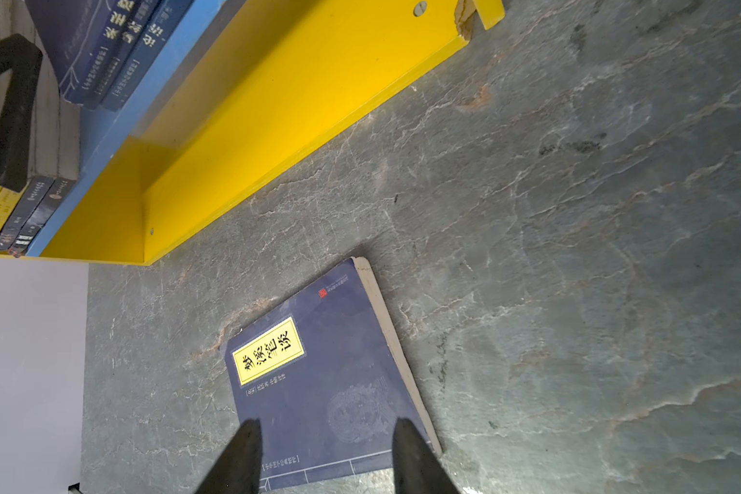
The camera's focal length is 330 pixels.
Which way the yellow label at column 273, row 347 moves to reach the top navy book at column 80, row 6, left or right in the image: left.
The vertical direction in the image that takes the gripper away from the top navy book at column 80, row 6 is down.
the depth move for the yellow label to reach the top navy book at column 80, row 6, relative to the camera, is closer
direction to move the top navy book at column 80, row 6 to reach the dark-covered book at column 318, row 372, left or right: right
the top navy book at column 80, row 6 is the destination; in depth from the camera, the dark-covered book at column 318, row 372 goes closer
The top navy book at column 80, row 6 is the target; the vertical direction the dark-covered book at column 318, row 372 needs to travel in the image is up.
